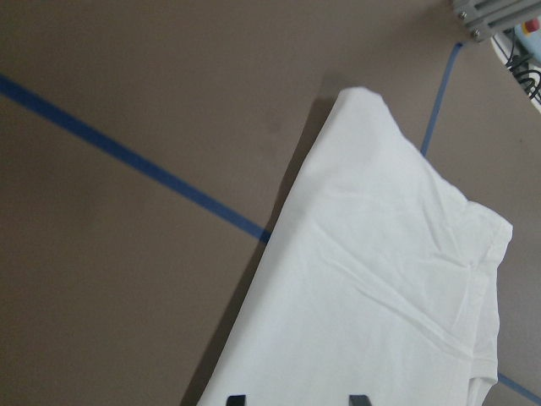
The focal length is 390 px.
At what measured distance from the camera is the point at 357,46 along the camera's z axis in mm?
386

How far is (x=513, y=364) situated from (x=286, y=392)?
370mm

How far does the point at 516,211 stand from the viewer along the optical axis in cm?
54.4

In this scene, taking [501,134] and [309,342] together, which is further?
[501,134]

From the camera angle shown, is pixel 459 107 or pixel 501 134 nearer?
pixel 459 107

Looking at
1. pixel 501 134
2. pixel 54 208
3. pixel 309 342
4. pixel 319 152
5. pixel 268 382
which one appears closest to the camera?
pixel 54 208

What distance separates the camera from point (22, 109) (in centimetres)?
22.6

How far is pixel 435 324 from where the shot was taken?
42.2 cm

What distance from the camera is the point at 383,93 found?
40.2 centimetres

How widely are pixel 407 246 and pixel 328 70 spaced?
7.61 inches

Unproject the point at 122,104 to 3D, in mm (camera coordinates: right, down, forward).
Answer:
(-97, -66, 258)

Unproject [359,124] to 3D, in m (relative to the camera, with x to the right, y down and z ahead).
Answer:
(0.086, -0.078, 0.379)

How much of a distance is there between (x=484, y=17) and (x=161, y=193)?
446 millimetres

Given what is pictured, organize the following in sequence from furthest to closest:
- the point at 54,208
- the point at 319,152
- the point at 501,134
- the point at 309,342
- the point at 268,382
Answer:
the point at 501,134, the point at 319,152, the point at 309,342, the point at 268,382, the point at 54,208

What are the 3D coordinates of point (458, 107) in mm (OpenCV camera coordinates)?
(228, -119, 478)

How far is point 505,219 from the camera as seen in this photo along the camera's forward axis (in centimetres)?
52.2

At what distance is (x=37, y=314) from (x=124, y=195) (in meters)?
0.084

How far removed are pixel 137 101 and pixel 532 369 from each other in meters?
0.608

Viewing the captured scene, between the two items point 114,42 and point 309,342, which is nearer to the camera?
point 114,42

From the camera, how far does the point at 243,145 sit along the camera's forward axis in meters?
0.306

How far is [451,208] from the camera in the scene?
1.496ft

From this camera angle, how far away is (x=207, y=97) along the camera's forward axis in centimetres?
29.2
